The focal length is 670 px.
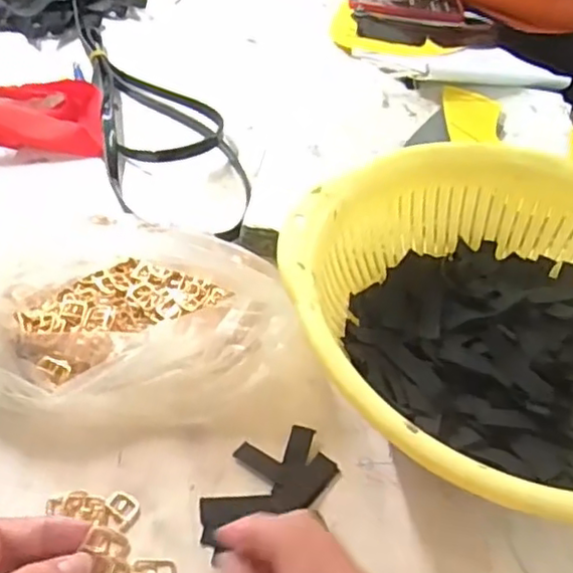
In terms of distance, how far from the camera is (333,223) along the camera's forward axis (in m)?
0.44

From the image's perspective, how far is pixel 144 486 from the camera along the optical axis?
404 mm

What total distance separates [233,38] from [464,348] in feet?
1.71

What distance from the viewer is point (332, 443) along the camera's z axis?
0.43 meters

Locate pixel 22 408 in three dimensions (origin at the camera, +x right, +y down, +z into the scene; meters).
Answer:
(-0.162, 0.075, 0.408)

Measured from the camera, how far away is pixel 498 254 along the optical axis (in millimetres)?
518

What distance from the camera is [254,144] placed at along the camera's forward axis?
644 mm

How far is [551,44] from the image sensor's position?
1.05m

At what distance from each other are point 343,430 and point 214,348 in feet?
0.33

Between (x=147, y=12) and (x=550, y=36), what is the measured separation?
63.2 cm

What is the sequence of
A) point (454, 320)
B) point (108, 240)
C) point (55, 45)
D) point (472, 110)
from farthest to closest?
point (55, 45)
point (472, 110)
point (108, 240)
point (454, 320)

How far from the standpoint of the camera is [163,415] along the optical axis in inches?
16.84

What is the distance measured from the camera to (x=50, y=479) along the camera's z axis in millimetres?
398

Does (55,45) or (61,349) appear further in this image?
(55,45)

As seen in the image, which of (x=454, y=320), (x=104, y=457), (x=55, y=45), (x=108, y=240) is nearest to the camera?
(x=104, y=457)

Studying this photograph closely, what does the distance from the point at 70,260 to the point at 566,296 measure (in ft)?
1.20

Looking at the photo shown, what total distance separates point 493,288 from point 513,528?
6.35 inches

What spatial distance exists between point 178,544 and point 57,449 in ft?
0.31

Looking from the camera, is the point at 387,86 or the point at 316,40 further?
the point at 316,40

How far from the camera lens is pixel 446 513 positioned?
1.358 ft

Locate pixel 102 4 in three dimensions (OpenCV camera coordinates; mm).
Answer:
(-227, -348, 812)

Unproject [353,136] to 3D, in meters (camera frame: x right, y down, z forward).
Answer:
(0.064, -0.143, 0.633)

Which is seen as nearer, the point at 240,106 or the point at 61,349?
the point at 61,349
